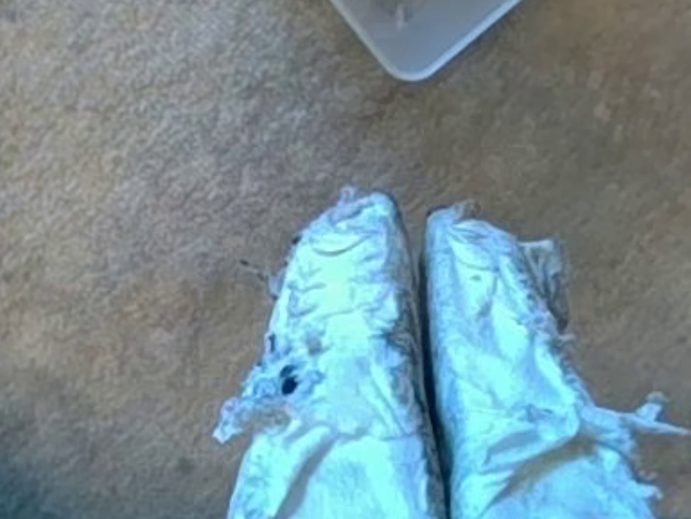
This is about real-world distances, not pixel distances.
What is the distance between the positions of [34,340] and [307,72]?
0.543 feet

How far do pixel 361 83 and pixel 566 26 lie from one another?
0.278 feet

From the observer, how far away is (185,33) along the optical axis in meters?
0.47

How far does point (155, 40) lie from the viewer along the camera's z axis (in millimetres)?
467

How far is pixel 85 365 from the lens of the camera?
0.51 m

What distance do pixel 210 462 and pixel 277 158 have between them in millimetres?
143

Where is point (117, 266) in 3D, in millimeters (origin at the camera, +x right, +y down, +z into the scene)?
(-97, 3, 493)

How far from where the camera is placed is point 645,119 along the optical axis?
48.1 centimetres

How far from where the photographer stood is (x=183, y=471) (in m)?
0.52

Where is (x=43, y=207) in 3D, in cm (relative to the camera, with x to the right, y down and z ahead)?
(-12.7, -2.1, 48.5)

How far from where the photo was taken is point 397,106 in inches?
18.78

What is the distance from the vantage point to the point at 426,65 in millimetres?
395

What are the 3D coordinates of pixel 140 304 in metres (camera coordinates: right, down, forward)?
(-0.088, 0.020, 0.498)

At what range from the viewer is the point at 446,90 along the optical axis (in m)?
0.48

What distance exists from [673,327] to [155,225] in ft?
0.75

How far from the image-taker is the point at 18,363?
0.50m

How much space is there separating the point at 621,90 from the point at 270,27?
0.14 m
